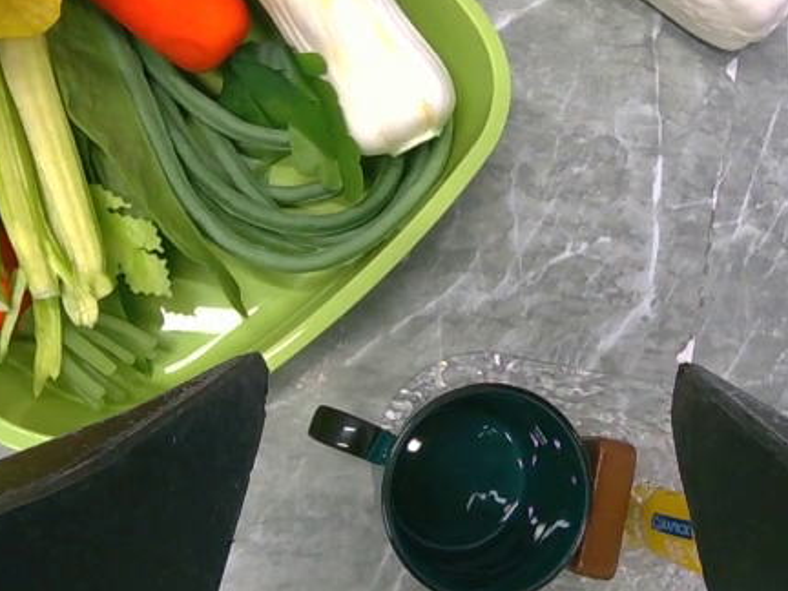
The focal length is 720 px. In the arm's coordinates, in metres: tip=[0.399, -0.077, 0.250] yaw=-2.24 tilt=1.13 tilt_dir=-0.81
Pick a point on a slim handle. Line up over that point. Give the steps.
Slim handle: pixel (342, 431)
Where the gripper would land: (376, 416)
Offset right in the image ≈ -0.014 m
Offset up in the image ≈ -0.007 m
Image right, in the arm's axes = (cos(yaw), sin(yaw)) = (cos(-2.24), sin(-2.24)) = (-0.620, -0.784)
Image up, in the arm's axes = (-sin(yaw), cos(yaw)) = (0.784, -0.620)
Move = offset right × image right + offset up × image up = -0.014 × (-0.620, -0.784) + (-0.007) × (0.784, -0.620) = (0.003, 0.015) m
Target = tip + move = (0.399, -0.077) + (0.003, 0.015) = (0.402, -0.062) m
Distance to move = √(0.003² + 0.015²) = 0.015 m
Lined up to begin with (within 0.02 m)? 0.015 < 0.02, so yes
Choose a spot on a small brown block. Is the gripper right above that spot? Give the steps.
Small brown block: pixel (613, 458)
Where the gripper would land: (376, 416)
Offset right in the image ≈ 0.103 m
Offset up in the image ≈ -0.017 m
Image right, in the arm's axes = (cos(yaw), sin(yaw)) = (cos(-2.24), sin(-2.24)) = (-0.620, -0.784)
Image up, in the arm's axes = (-sin(yaw), cos(yaw)) = (0.784, -0.620)
Move = offset right × image right + offset up × image up = 0.103 × (-0.620, -0.784) + (-0.017) × (0.784, -0.620) = (-0.077, -0.070) m
Target = tip + move = (0.399, -0.077) + (-0.077, -0.070) = (0.322, -0.147) m
Distance to move = √((-0.077)² + (-0.070)²) = 0.104 m
Lined up (within 0.02 m)? 0.104 ≥ 0.02, so no
